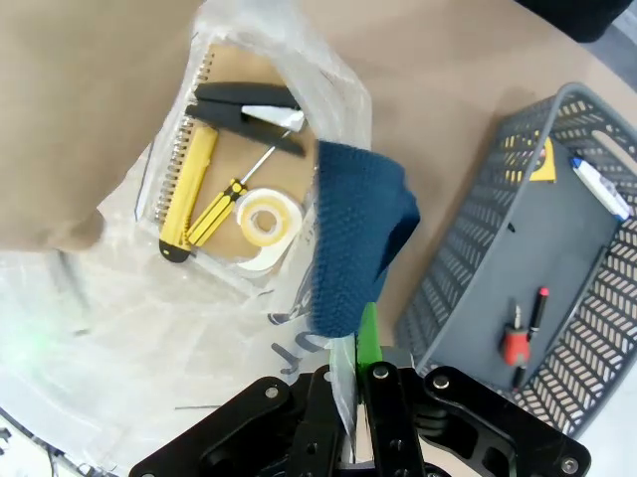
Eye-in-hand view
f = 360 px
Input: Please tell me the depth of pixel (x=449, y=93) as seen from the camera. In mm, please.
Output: 327
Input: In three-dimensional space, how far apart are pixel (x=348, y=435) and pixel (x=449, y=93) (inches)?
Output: 13.4
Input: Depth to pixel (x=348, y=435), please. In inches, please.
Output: 3.3
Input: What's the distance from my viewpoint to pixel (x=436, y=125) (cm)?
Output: 33.6
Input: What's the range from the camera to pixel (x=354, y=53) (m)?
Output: 0.325
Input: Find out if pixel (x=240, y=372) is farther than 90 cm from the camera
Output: no
